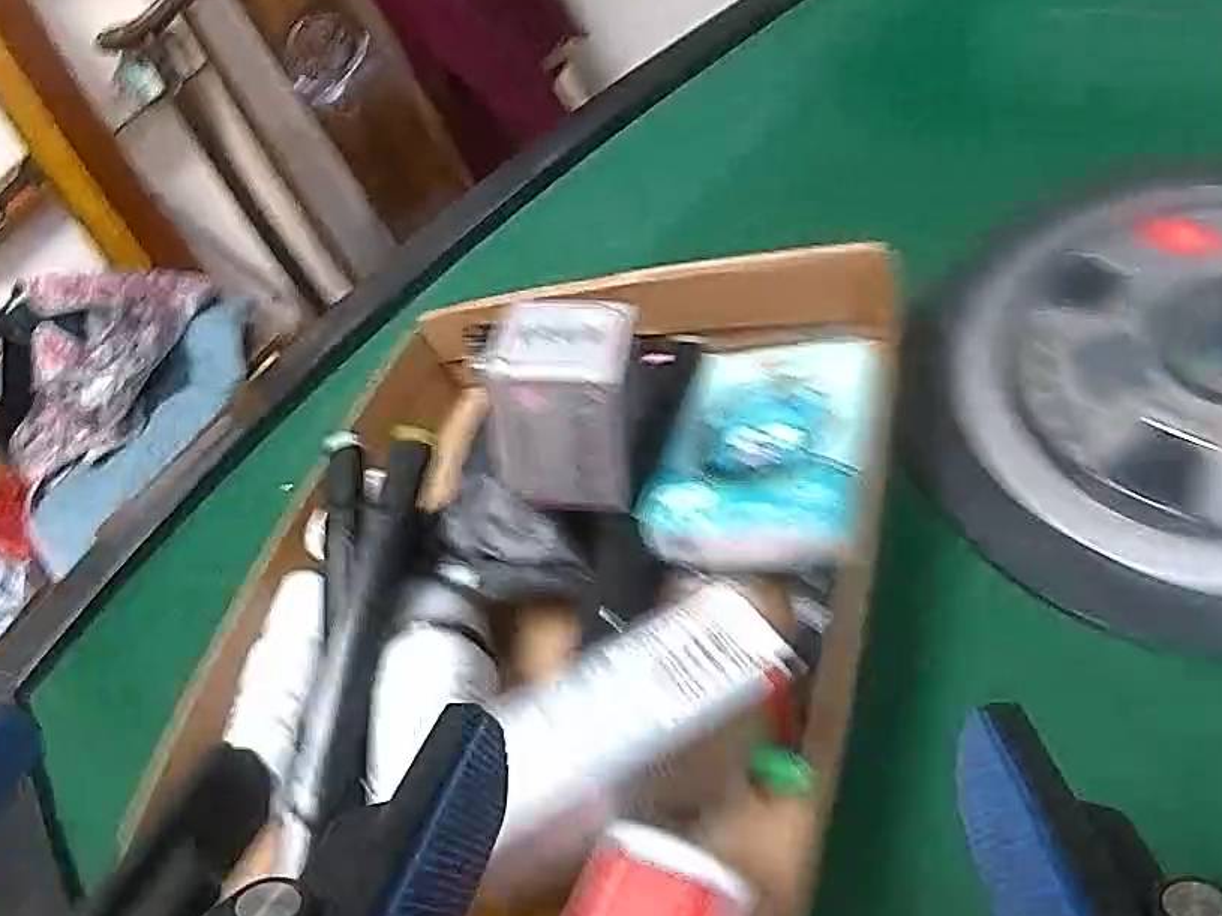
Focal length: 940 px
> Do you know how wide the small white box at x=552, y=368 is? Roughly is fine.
3 centimetres.
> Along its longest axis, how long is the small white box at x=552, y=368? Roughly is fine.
6 centimetres.
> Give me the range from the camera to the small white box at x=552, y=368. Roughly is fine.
22 centimetres.
